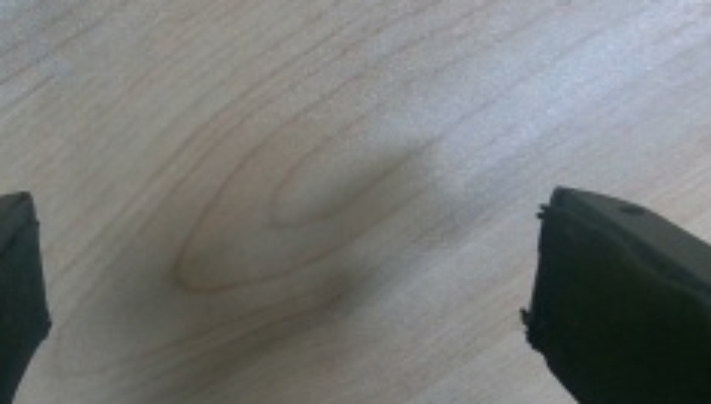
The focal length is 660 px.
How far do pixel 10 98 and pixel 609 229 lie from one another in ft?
0.322

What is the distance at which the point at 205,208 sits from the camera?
12.1cm

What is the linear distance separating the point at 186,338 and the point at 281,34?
0.196 feet

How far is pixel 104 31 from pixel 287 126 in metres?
0.036

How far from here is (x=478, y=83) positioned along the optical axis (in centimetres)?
12.8

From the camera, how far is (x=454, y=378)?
0.137 metres

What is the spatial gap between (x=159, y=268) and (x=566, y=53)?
85 millimetres

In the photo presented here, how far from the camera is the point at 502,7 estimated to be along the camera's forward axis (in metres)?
0.126

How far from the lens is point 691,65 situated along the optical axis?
0.136 m

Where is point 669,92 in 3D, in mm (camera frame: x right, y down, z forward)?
(58, -20, 136)

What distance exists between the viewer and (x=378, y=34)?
0.123m

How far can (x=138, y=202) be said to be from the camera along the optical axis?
0.388ft

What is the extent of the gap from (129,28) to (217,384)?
0.070 metres

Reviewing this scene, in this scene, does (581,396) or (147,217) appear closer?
(581,396)

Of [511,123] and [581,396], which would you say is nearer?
[581,396]

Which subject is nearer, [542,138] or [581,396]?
[581,396]

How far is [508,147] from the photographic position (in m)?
0.131

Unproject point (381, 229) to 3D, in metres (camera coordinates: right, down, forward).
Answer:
(0.004, 0.005, 0.129)

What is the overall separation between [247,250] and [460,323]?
0.148 feet

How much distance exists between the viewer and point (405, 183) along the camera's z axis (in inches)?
5.04

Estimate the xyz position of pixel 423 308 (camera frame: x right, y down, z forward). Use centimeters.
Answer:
(1.3, 2.1, 13.3)
